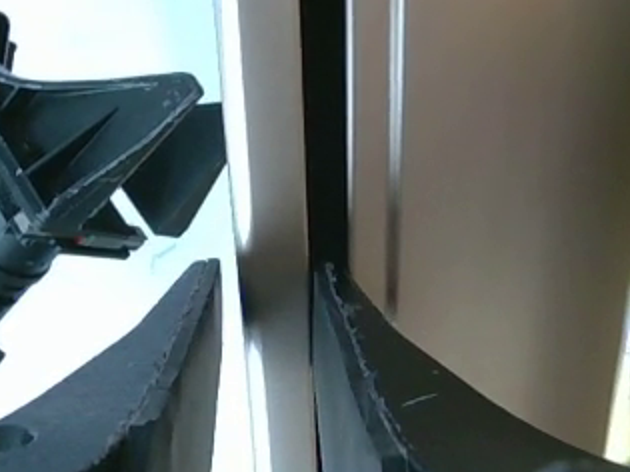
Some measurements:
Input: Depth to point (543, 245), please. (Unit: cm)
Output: 15.5 cm.
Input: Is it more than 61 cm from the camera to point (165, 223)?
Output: No.
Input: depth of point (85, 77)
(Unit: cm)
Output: 59.7 cm.
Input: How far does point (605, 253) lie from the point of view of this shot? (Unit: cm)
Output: 15.8 cm.
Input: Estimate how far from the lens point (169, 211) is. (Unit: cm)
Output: 34.9 cm.
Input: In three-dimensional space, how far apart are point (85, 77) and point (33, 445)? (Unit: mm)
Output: 566 mm.
